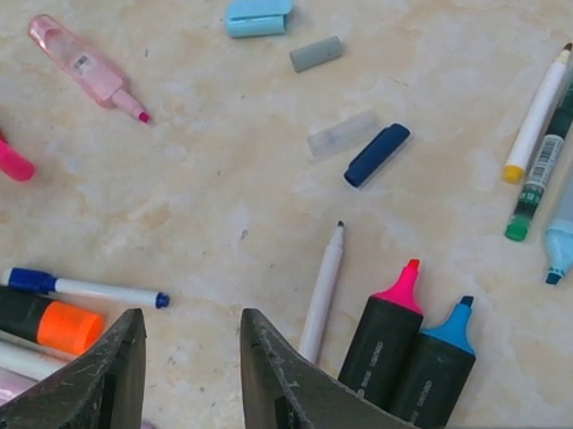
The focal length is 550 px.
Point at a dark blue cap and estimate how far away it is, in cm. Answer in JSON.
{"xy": [369, 161], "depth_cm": 30.1}
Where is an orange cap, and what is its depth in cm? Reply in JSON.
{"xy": [72, 326], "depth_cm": 31.1}
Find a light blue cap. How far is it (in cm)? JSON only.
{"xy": [257, 14], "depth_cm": 34.6}
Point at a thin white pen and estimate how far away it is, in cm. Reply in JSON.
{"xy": [539, 111], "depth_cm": 28.5}
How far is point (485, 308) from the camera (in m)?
0.270
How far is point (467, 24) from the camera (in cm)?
32.2
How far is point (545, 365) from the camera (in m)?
0.255
